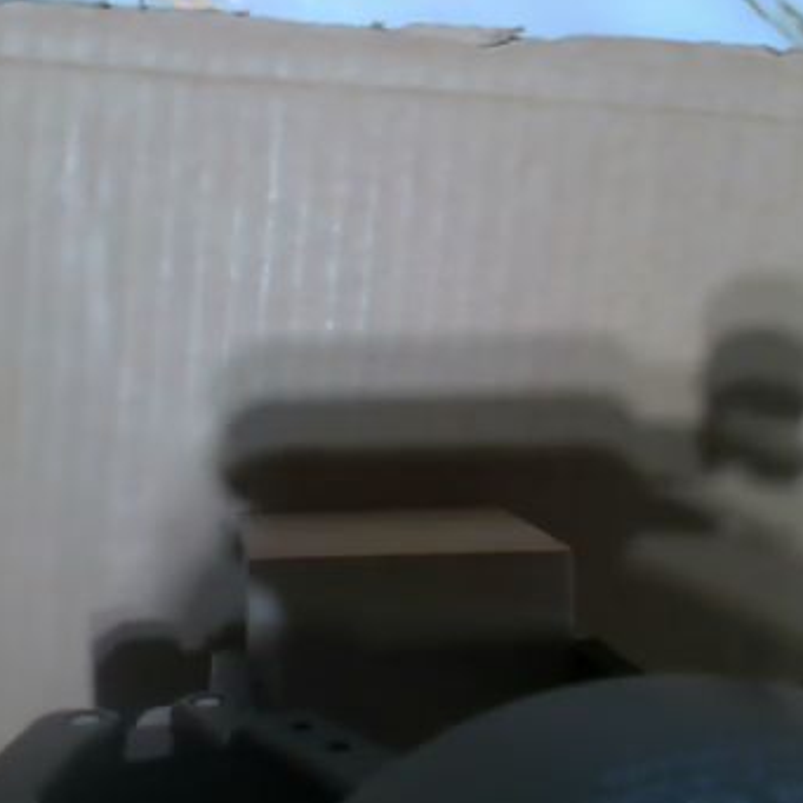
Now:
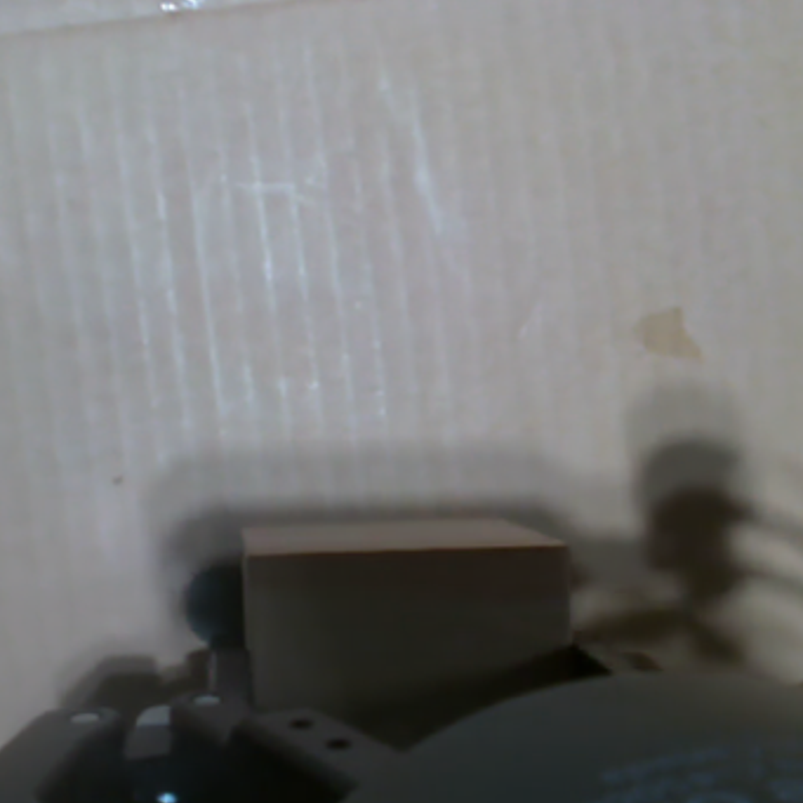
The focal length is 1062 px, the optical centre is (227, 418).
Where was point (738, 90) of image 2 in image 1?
[425, 235]
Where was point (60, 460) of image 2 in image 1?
out of view
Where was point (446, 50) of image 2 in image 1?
[143, 135]
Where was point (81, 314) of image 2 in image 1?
out of view
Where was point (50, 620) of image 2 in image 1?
out of view
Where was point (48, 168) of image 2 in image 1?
out of view
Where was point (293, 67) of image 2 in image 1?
out of view
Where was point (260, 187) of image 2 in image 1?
out of view
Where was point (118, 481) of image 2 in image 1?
out of view
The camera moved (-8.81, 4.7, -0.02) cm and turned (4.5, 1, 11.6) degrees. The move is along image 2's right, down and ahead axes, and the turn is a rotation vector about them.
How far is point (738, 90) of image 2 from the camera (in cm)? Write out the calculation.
Match in image 1: (425, 235)
Lens distortion: small
Corrected for the turn = (425, 235) rotated by (-4.5, -1, -11.6) degrees = (372, 286)
Disparity in x = 372 - 738 = -366 px
Pixels from centre = 372 - 227 = 145 px
Depth = (focal length × move right - pixels from centre × move ahead) / disparity = (1062 × (-8.81) - 145 × (-0.02)) / (-366) = (-9356.22 - (-2.9)) / (-366) = -9353.32 / (-366) = 25.6 cm
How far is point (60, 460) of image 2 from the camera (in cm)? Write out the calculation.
Match in image 1: out of view, so can't triangulate
Depth ≈ 25.7 cm
